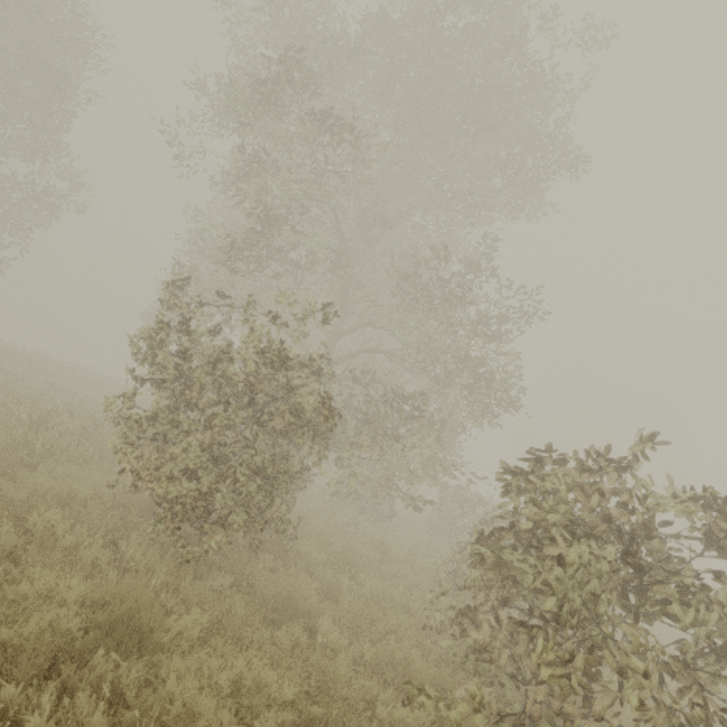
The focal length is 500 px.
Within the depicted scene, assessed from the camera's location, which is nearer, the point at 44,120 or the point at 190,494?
the point at 190,494

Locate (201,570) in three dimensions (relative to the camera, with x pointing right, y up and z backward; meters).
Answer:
(-2.38, -3.00, -7.35)

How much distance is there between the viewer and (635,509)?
5.41 meters

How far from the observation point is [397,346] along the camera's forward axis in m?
26.2

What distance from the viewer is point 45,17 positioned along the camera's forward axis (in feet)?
55.9

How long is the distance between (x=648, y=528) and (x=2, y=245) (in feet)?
76.1

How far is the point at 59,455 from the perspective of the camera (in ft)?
30.6

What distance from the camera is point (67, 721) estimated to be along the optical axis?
3627 mm

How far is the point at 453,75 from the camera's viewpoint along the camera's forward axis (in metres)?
14.1

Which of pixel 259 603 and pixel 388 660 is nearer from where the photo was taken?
pixel 388 660

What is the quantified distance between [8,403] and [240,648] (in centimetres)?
936

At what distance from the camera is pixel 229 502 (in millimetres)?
6810

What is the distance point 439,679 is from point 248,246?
31.1ft

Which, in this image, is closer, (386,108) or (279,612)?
(279,612)

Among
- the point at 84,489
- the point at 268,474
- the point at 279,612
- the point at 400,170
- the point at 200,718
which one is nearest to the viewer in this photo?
the point at 200,718

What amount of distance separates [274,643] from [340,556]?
3.57m

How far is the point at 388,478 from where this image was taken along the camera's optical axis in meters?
12.4

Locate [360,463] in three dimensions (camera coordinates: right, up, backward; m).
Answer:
(-0.15, -3.28, -16.82)

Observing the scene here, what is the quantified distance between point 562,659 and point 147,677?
3.72 m

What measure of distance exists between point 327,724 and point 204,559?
11.9 ft

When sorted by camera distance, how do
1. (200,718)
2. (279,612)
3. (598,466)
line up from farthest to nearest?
(279,612)
(598,466)
(200,718)

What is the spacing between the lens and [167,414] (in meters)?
6.71
